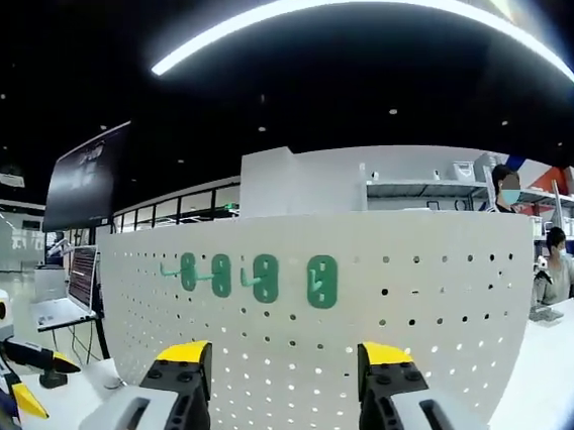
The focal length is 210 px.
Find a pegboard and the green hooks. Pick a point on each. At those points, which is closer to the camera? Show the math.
Pegboard: pixel (420, 330), depth: about 13.8 cm
Green hooks: pixel (265, 278), depth: about 19.4 cm
Depths: 13.8 < 19.4
Closer to the camera: pegboard
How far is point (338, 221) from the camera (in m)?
0.171
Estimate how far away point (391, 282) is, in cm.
15.2
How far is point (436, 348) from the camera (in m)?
0.131
